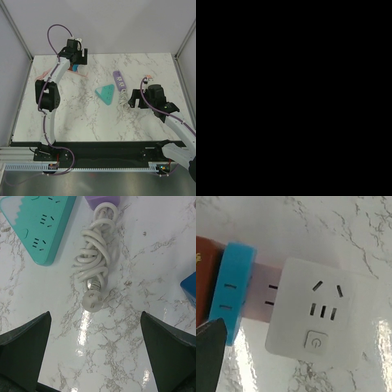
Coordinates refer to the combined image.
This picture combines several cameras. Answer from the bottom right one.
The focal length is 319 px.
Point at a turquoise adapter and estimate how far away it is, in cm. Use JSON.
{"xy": [230, 291], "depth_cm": 18.6}
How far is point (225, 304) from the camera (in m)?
0.186
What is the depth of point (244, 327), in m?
0.272
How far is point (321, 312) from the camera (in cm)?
19.1
